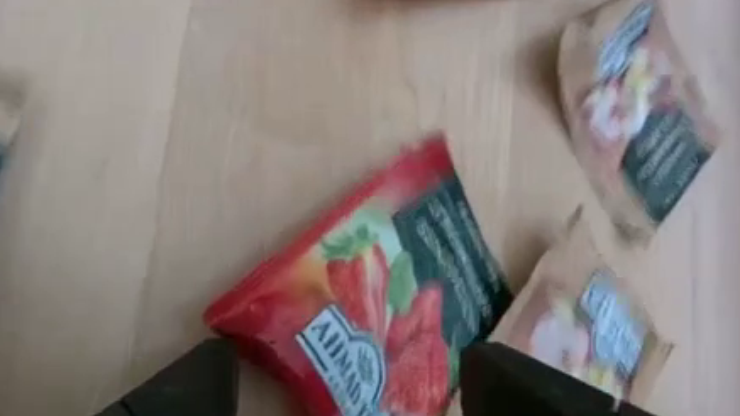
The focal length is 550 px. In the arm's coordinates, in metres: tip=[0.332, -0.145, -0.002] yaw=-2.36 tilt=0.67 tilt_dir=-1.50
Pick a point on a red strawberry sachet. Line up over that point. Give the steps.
Red strawberry sachet: pixel (375, 333)
Where the gripper would land: (347, 352)
Error right in the picture: about 0.005 m
Error up in the picture: about 0.004 m
Picture right, in the arm's axes = (cos(yaw), sin(yaw)) = (cos(-2.36), sin(-2.36)) = (-0.710, -0.704)
Picture up, in the arm's axes = (-sin(yaw), cos(yaw)) = (0.704, -0.710)
Move = error right * picture right + error up * picture up = 0.005 * (-0.710, -0.704) + 0.004 * (0.704, -0.710) = (-0.001, -0.006) m
Goal = tip + move = (0.332, -0.145) + (-0.001, -0.006) = (0.331, -0.151) m
Distance to move = sqrt((-0.001)^2 + (-0.006)^2) = 0.006 m
Lined up already (within 0.02 m)? 0.006 < 0.02, so yes
